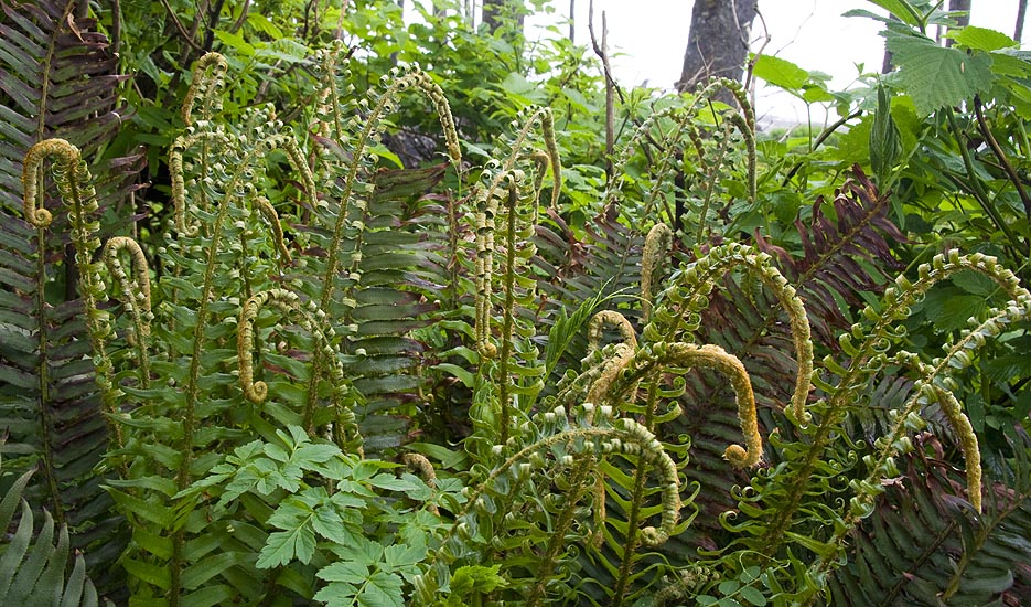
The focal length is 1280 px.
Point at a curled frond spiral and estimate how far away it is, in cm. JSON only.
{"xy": [82, 241], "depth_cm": 163.4}
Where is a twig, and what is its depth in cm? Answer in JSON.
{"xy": [818, 142], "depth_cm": 238.3}
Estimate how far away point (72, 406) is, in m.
1.70
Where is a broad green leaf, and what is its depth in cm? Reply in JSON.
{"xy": [937, 72], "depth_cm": 192.5}
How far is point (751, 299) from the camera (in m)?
1.79
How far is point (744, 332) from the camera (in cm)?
178.0
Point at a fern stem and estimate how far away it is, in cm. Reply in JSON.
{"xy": [45, 379], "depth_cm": 169.0}
